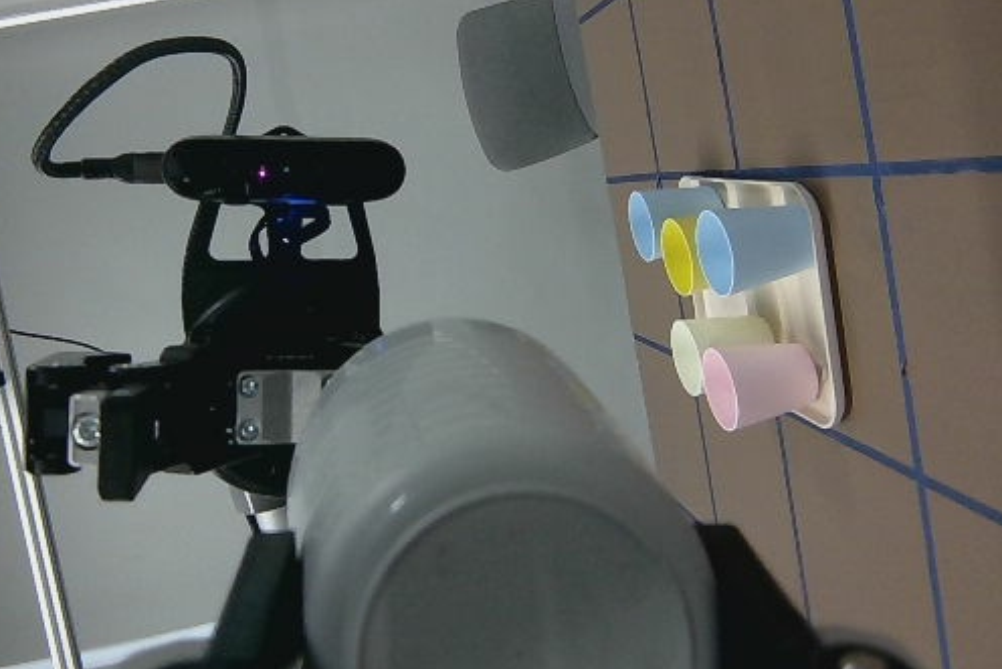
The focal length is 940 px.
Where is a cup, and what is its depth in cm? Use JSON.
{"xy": [754, 385], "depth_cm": 82.5}
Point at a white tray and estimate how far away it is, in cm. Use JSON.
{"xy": [794, 304], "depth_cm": 85.9}
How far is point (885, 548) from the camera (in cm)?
78.0
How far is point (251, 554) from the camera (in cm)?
14.7
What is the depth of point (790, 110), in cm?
80.3
